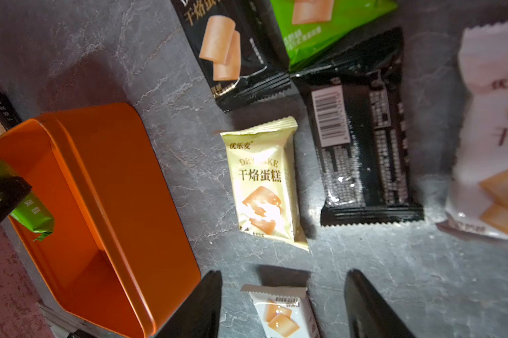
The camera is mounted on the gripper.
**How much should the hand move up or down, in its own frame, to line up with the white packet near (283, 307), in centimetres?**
The TCP, moving up or down in the gripper's frame to center on the white packet near (283, 307), needs to go 8.3 centimetres down.

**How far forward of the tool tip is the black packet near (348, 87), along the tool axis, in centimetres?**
4.7 centimetres in the pointing direction.

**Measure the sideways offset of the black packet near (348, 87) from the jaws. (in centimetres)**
Roughly 3.1 centimetres right.

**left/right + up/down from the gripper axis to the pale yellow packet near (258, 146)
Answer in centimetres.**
The in-plane displacement from the gripper axis to the pale yellow packet near (258, 146) amounts to 1.4 centimetres left and 3.2 centimetres up.

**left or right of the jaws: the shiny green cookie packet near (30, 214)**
For the shiny green cookie packet near (30, 214), it's left.

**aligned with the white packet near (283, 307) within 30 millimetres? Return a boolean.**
false

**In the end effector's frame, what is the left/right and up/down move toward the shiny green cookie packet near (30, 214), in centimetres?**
To center the shiny green cookie packet near (30, 214) on the tool axis, the gripper moves 23.1 centimetres left and 5.1 centimetres down.

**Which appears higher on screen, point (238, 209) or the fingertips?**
In the shot, point (238, 209) appears higher than the fingertips.

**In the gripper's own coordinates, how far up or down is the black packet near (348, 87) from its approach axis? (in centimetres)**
The up/down offset of the black packet near (348, 87) from the tool axis, in the tool frame, is 6.7 centimetres up.

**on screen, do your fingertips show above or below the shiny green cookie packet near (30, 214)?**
In the image, the fingertips are below the shiny green cookie packet near (30, 214).

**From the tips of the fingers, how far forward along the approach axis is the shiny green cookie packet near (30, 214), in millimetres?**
Something like 100 millimetres.

